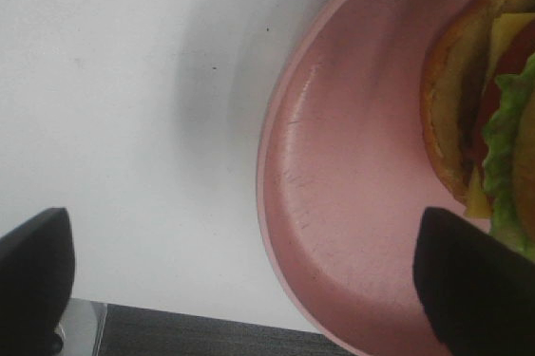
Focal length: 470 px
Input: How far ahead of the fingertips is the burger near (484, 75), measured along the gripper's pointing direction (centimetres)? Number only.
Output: 7.3
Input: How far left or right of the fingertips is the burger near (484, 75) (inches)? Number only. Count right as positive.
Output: +3.7
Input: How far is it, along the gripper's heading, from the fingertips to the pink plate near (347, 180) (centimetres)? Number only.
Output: 9.5
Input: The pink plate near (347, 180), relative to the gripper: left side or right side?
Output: right
